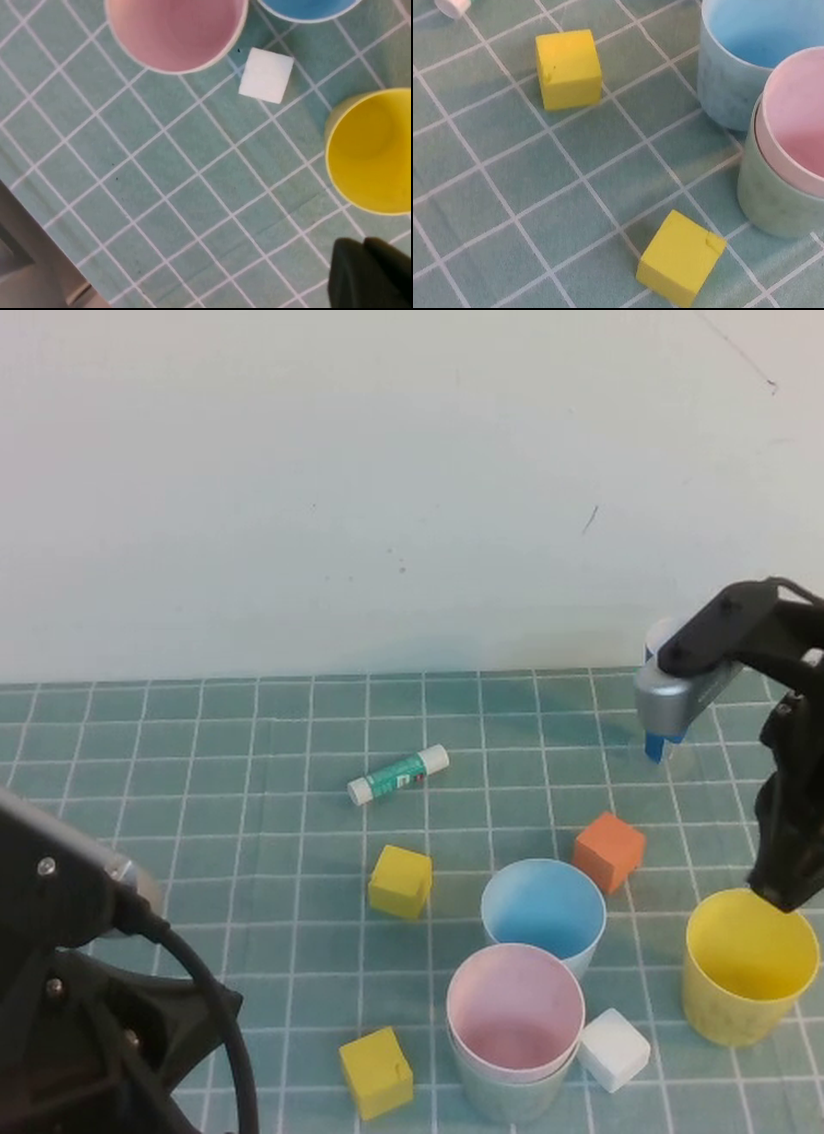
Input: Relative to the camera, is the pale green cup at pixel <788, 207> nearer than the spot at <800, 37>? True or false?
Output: true
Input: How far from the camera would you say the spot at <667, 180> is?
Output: 40.8cm
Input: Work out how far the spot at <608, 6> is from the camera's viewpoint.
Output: 47.2cm
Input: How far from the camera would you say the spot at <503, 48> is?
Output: 44.9cm
